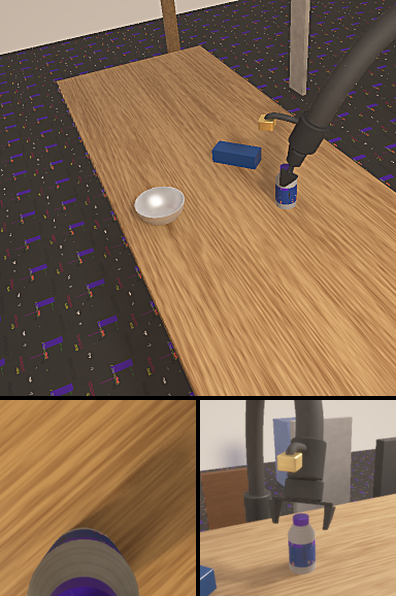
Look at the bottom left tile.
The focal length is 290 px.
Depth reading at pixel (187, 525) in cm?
Approx. 20.8 cm.
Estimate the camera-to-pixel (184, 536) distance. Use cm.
Approx. 20.8 cm.
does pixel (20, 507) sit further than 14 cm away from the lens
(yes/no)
Yes.
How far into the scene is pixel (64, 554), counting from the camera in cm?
Approx. 12.5 cm.
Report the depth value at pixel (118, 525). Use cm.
Approx. 20.6 cm.
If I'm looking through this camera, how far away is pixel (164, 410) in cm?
Approx. 20.8 cm.
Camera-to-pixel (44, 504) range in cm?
Approx. 20.3 cm.
